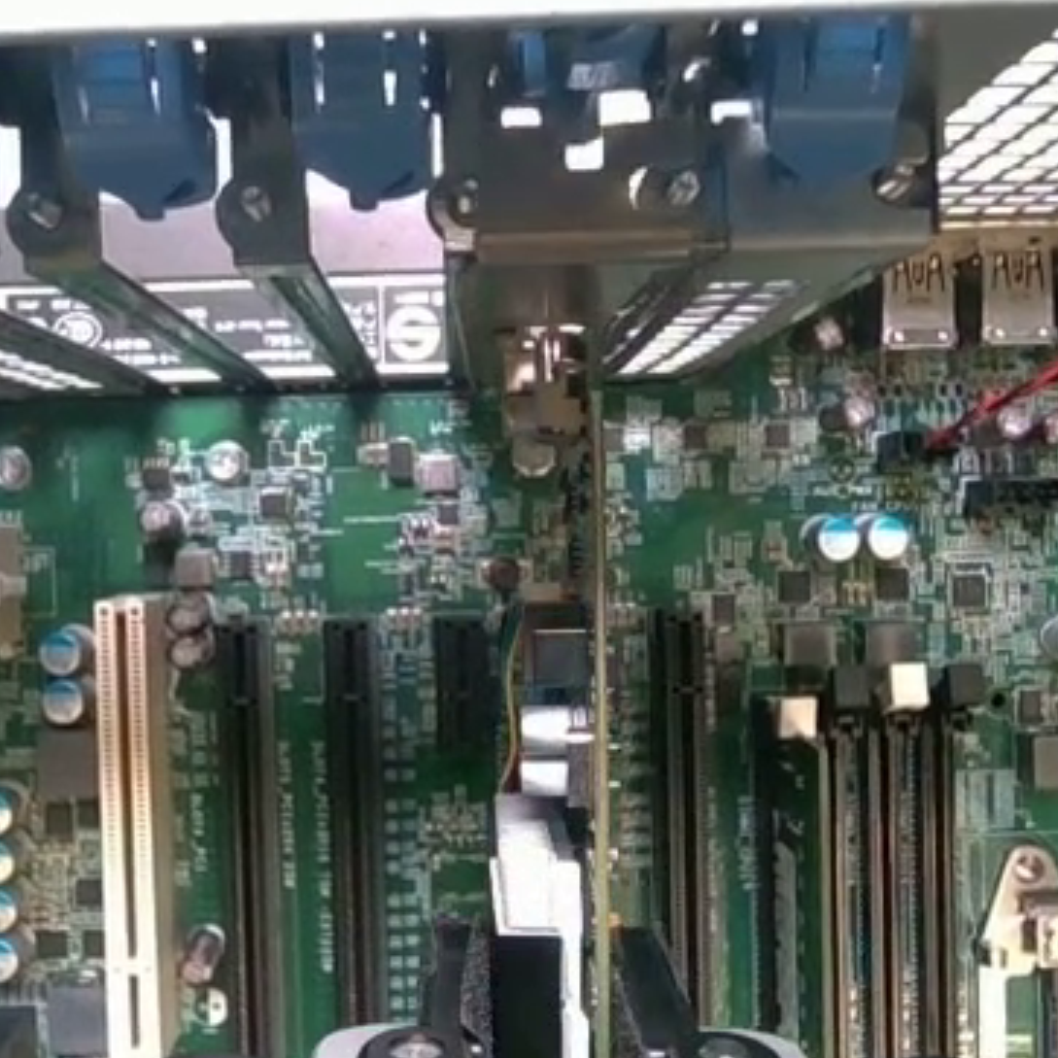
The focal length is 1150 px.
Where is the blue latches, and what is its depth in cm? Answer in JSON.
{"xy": [135, 118], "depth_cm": 9.6}
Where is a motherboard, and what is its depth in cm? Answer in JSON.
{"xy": [977, 543], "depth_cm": 21.9}
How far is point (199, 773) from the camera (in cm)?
21.9
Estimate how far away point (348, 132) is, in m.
0.098
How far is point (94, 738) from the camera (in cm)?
21.4
